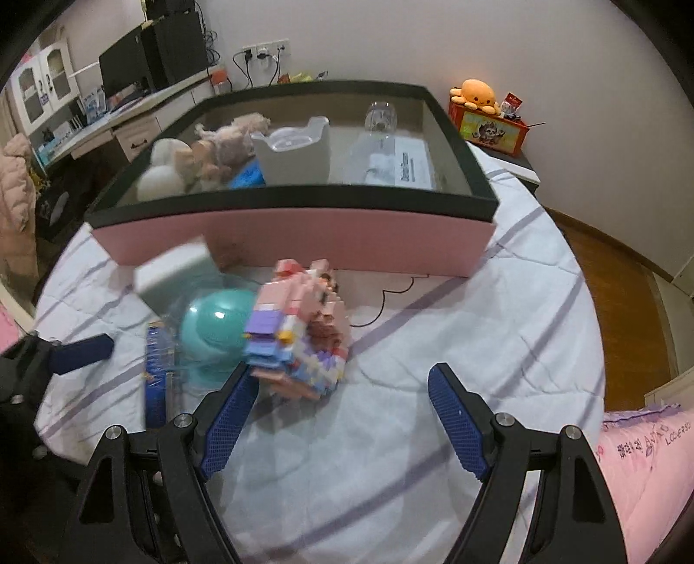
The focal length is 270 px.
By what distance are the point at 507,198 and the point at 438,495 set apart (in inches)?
9.02

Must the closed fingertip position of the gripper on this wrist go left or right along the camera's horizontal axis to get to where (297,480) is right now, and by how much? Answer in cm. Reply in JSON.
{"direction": "left", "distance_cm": 2.1}

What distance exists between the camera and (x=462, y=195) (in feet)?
0.355

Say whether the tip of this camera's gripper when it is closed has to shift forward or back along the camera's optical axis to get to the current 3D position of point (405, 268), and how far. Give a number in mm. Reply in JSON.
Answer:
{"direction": "forward", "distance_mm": 21}

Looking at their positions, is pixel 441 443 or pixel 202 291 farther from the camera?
pixel 202 291

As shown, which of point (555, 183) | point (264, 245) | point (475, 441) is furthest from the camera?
point (555, 183)

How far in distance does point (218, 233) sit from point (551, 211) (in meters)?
1.727

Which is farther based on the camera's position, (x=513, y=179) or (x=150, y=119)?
(x=150, y=119)

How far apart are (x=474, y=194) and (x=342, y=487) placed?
0.527ft

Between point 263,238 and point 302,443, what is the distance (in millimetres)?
107

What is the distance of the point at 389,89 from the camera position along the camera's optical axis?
232mm

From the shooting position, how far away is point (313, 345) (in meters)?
0.106

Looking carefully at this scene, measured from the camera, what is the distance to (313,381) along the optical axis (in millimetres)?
102

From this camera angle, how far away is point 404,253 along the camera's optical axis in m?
0.141

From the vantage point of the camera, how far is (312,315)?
10.2cm

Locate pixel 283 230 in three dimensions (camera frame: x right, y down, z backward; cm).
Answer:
(-3.1, -3.5, -13.4)

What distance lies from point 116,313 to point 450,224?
0.224 metres

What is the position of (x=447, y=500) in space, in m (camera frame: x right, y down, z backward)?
(0.048, 0.091, -0.088)

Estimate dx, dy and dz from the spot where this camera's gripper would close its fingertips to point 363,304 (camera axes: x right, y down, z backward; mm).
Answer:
(11, -33, -15)

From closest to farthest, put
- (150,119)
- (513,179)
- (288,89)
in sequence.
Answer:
(513,179) < (288,89) < (150,119)

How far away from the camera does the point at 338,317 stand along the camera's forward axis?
0.117 metres

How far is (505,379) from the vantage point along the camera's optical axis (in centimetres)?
11.7

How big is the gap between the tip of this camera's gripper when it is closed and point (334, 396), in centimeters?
1.5

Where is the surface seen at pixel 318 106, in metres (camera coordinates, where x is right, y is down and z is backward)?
(-0.027, -0.225, -0.256)

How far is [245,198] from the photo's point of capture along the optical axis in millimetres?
119

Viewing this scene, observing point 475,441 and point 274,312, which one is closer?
point 475,441

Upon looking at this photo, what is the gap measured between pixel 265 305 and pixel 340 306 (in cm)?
3.5
